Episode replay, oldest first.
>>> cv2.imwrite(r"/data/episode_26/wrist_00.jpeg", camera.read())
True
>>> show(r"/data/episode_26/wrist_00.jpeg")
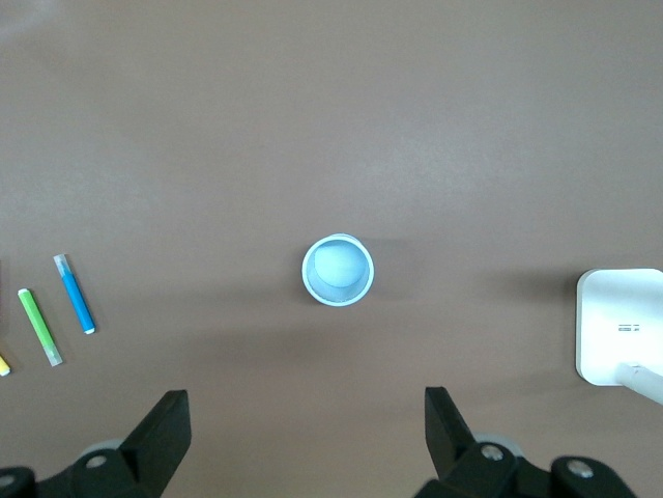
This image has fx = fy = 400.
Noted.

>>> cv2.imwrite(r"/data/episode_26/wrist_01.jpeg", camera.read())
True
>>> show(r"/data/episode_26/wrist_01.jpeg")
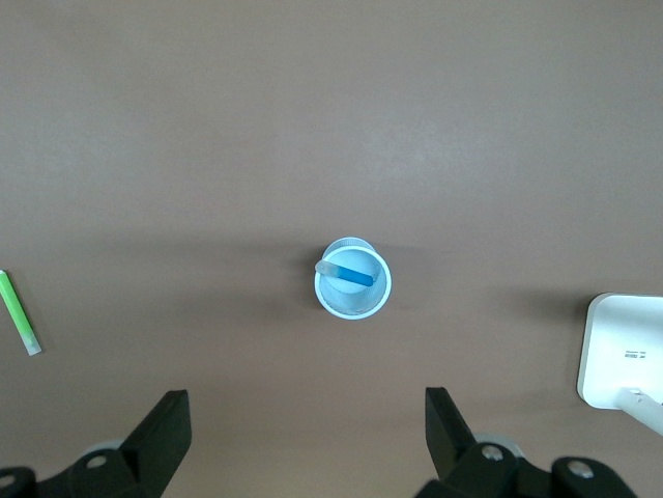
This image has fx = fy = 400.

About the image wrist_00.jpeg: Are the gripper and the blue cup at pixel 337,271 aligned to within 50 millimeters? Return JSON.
{"value": true}

